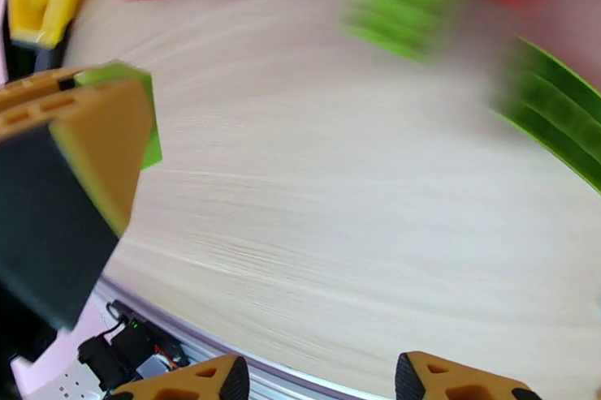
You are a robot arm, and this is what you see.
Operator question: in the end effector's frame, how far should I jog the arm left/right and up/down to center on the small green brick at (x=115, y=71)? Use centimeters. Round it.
You'd move 6 cm left and 8 cm up.

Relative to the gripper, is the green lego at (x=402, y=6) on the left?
no

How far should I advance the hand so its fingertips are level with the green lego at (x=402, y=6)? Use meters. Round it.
Roughly 0.07 m ahead of the tips.

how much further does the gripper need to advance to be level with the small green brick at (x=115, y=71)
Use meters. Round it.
The small green brick at (x=115, y=71): 0.04 m.

